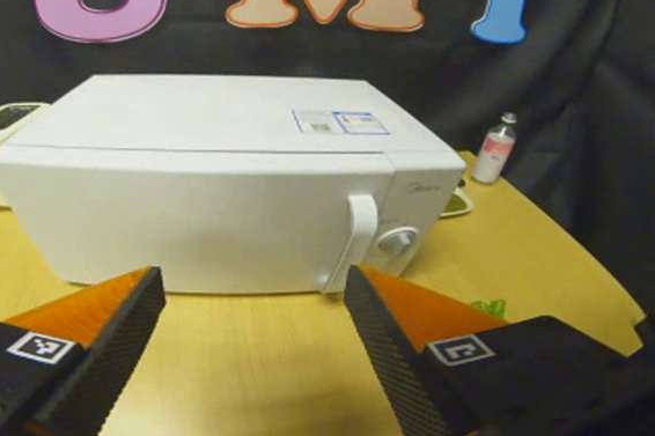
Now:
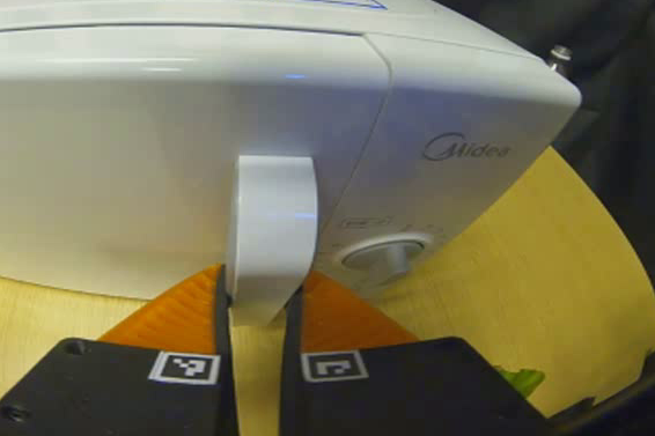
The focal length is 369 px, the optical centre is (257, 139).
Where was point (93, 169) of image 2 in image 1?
[287, 196]
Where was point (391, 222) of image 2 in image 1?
[399, 221]
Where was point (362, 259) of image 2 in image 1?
[388, 243]
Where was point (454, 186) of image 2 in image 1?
[423, 196]
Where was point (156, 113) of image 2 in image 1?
[321, 173]
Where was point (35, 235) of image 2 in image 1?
[228, 238]
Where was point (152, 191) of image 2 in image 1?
[307, 204]
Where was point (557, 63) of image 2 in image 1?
[505, 128]
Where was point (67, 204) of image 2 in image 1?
[264, 215]
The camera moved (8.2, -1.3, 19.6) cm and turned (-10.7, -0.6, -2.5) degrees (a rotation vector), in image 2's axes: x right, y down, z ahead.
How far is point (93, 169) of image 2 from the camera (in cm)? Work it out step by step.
Same point in image 1: (287, 196)
Lens distortion: too large to triangulate
Depth ≈ 11.4 cm
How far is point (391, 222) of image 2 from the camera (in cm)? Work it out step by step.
Same point in image 1: (399, 221)
Lens distortion: too large to triangulate
Depth ≈ 14.3 cm
